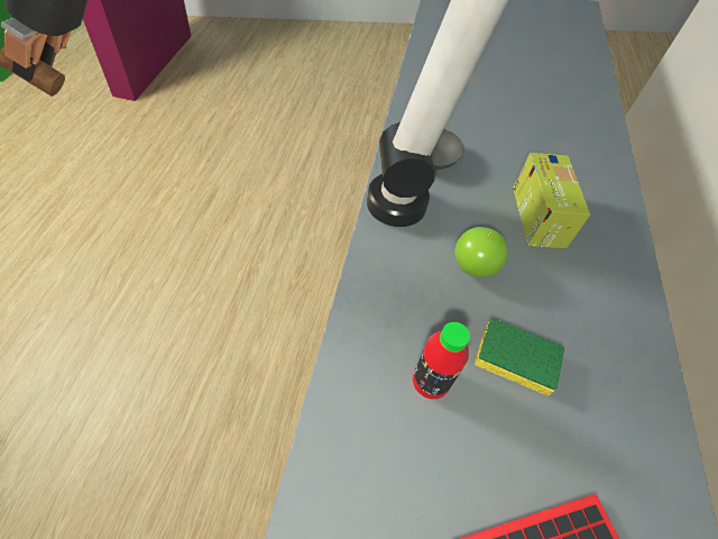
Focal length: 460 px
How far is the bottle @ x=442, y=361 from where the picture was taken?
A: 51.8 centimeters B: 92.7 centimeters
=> A: 51.8 centimeters
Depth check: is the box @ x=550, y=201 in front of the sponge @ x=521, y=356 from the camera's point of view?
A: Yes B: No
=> B: No
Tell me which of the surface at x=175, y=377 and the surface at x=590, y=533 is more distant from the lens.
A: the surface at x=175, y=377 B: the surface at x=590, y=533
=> A: the surface at x=175, y=377
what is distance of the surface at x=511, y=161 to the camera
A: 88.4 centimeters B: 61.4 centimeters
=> A: 88.4 centimeters
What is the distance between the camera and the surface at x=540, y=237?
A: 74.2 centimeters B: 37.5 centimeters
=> A: 74.2 centimeters
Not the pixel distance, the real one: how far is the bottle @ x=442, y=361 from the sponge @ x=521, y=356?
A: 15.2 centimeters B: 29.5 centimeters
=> A: 15.2 centimeters
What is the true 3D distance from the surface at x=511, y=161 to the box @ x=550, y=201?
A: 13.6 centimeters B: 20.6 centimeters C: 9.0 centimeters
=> B: 20.6 centimeters
